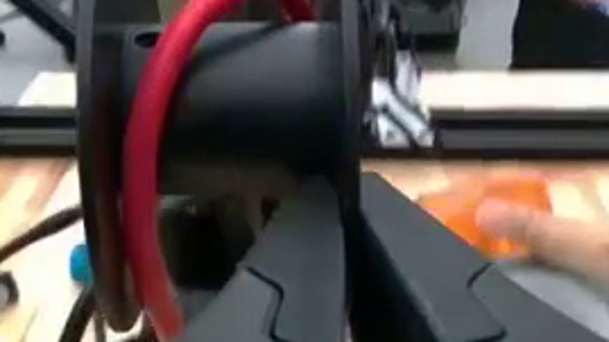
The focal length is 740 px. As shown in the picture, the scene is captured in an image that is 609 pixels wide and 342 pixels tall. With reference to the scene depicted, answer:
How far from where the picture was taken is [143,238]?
0.110 metres

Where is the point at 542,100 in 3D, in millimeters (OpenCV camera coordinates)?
(247, -75, 779)

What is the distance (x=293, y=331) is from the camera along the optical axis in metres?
0.064

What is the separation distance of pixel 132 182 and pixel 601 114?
70.7cm

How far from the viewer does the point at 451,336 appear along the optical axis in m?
0.064

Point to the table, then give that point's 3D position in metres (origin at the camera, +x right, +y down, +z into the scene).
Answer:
(53, 186), at (-0.231, 0.014, 0.669)

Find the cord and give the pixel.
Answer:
[141, 137]

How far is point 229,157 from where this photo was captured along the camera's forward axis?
4.55 inches

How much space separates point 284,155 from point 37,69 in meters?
2.860

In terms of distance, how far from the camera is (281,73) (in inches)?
4.49

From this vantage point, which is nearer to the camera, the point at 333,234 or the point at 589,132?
the point at 333,234

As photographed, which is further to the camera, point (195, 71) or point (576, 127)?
point (576, 127)

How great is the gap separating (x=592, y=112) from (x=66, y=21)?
0.513m

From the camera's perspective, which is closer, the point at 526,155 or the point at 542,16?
the point at 526,155

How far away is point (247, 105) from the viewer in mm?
113

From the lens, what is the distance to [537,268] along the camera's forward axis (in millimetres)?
469

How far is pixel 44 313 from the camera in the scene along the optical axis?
534 mm

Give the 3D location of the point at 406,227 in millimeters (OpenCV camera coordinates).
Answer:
(11, 6, 86)

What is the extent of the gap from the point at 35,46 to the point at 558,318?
310.5cm
